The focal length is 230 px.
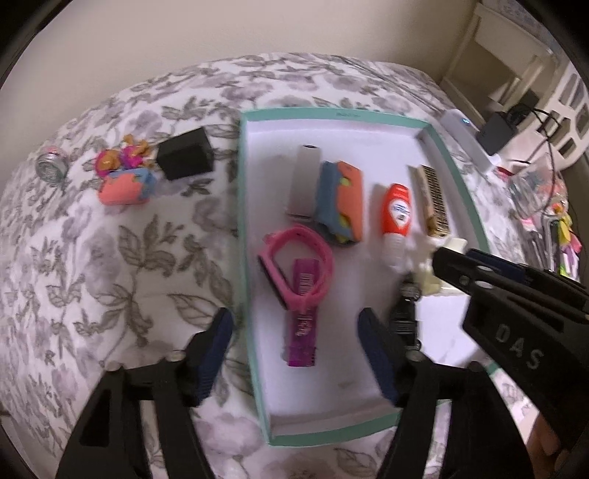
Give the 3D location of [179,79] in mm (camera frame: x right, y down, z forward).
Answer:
(-201, -308, 272)

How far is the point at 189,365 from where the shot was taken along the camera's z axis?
0.231 ft

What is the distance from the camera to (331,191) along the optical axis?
0.171 metres

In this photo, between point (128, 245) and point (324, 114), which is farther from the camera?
point (324, 114)

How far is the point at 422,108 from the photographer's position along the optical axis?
274mm

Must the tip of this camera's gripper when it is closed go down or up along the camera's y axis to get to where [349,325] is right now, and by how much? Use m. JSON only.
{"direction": "down", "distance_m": 0.021}

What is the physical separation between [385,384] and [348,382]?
0.328 feet

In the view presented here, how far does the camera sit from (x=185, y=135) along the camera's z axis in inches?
6.90

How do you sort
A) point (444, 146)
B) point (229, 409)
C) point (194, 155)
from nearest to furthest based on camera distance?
point (229, 409)
point (194, 155)
point (444, 146)

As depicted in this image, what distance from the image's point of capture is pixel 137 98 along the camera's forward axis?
25.8 cm

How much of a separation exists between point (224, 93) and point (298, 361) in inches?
13.21

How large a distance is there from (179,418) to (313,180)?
156mm

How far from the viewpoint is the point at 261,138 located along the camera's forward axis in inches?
8.69

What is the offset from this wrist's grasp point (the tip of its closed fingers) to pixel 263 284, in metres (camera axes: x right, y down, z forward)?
(-0.023, -0.011, 0.044)

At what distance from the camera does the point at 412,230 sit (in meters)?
0.195

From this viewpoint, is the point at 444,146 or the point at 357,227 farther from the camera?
the point at 444,146

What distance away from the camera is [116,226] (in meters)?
0.185

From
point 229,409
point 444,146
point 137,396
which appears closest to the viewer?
point 137,396

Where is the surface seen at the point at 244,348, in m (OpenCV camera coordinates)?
(-0.037, 0.073, 0.160)

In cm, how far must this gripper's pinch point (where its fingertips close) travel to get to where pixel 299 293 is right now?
3.2

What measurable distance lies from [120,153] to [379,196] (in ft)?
0.938

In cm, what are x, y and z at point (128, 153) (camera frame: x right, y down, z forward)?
(-18.5, -11.3, 18.6)

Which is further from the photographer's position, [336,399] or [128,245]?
[128,245]

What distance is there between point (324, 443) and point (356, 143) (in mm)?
280

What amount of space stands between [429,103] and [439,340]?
14.70 inches

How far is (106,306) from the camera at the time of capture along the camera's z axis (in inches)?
6.27

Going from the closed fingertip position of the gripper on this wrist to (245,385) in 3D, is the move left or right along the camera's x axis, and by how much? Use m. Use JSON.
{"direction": "left", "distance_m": 0.037}
